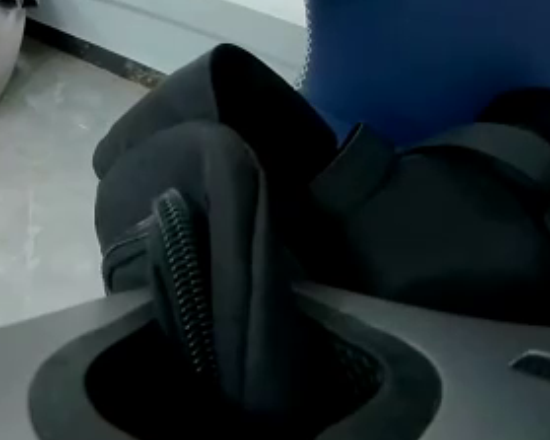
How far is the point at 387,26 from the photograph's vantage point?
0.226 m

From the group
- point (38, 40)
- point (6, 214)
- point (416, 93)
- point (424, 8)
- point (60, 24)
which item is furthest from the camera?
point (38, 40)

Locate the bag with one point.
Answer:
(182, 285)

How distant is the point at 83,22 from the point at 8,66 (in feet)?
0.931

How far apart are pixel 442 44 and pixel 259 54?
0.481 metres

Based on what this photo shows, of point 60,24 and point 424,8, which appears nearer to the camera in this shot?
point 424,8

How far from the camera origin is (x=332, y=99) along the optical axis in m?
0.306

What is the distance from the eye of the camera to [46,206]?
1.896 ft

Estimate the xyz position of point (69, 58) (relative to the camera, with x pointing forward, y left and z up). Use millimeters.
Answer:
(791, 732, 548)

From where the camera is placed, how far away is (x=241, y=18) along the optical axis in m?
0.542

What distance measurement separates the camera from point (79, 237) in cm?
57.9

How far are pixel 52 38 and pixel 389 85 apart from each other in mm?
1188

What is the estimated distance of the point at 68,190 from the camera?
2.010 ft

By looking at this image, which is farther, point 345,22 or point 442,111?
point 442,111

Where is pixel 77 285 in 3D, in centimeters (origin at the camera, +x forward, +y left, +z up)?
(53.9, 38.9, -15.3)

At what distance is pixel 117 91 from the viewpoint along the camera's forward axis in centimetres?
78.7

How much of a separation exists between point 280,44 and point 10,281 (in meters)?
0.776

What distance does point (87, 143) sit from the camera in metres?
0.680
